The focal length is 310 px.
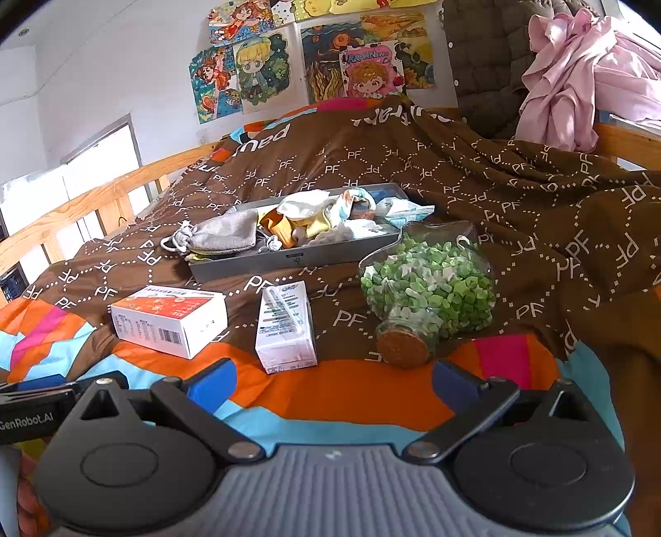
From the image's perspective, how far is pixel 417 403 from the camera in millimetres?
214

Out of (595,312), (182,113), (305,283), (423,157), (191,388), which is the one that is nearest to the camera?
(191,388)

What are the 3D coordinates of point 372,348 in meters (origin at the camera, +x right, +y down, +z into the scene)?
(0.036, 0.058, 0.284)

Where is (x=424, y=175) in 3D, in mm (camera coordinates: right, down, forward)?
(179, -223, 569)

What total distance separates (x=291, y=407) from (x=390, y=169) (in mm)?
566

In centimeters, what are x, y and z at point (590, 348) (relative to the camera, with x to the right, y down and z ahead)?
(18.3, 4.4, 15.9)

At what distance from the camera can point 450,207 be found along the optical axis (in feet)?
1.40

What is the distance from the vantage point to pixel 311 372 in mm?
272

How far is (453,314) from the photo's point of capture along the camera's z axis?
0.26 metres

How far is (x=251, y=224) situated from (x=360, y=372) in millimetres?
298

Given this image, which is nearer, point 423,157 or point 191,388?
point 191,388

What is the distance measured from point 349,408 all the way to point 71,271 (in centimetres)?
47.0

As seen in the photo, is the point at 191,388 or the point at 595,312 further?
the point at 595,312

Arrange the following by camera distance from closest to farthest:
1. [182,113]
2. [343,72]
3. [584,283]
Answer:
[584,283] < [343,72] < [182,113]

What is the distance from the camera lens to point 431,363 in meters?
0.24

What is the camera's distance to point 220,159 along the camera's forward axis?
95.7 centimetres

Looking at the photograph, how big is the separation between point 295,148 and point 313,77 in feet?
1.94

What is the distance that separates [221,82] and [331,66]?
20.22 inches

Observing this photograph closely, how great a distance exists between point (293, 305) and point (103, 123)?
194.7 centimetres

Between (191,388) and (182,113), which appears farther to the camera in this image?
(182,113)

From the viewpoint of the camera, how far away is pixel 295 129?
30.58 inches

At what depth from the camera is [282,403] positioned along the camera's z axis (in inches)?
9.62

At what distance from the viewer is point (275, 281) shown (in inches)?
15.55
